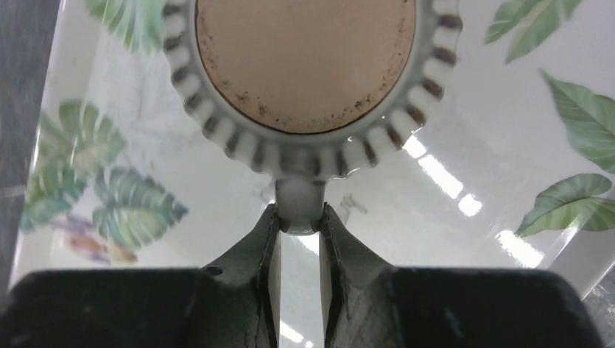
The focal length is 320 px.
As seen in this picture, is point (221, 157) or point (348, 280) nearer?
point (348, 280)

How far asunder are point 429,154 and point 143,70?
164 mm

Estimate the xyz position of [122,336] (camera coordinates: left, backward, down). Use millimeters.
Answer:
(18, -30, 16)

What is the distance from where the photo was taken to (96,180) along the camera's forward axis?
0.200 metres

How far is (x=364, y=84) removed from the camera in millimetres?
97

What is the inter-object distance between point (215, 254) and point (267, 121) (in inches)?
5.02

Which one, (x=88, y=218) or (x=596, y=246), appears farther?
(x=88, y=218)

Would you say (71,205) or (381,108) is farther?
(71,205)

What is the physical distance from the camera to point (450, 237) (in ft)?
0.579

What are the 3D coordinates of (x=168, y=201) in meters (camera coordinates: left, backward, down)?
(0.086, -0.196, 0.017)

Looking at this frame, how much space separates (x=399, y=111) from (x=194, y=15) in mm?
68

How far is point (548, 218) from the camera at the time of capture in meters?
0.168

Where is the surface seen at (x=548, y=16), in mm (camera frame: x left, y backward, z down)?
(-111, -146, -72)

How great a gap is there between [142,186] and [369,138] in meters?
0.155

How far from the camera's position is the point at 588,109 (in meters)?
0.153

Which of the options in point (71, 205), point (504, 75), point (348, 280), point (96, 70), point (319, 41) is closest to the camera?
point (348, 280)

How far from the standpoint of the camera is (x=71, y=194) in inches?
8.12

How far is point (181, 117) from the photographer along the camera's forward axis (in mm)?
181

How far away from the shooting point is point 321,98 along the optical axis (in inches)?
3.87

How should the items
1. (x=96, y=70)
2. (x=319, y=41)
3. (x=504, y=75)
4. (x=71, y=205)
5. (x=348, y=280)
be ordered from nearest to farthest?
(x=348, y=280) < (x=319, y=41) < (x=504, y=75) < (x=96, y=70) < (x=71, y=205)

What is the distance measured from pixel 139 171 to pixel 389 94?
0.162m

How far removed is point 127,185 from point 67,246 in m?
0.072

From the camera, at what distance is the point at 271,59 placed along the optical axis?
0.315 feet
